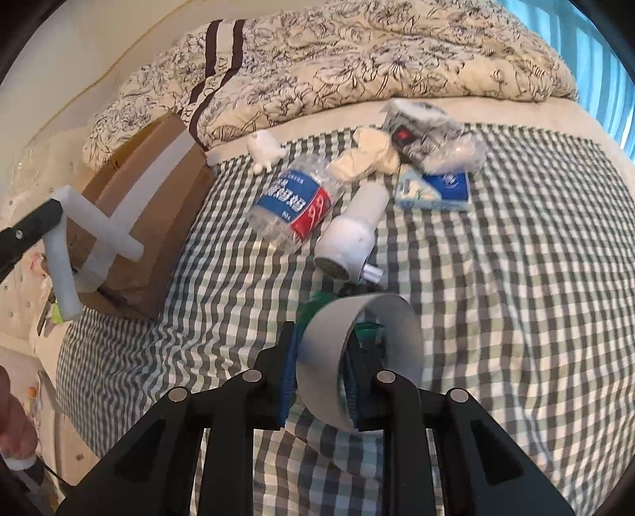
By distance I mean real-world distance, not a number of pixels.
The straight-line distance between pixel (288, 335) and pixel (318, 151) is 29cm.
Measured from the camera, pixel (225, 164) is 39cm away.
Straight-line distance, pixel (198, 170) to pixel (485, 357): 42cm.
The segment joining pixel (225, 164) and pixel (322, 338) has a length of 39cm.
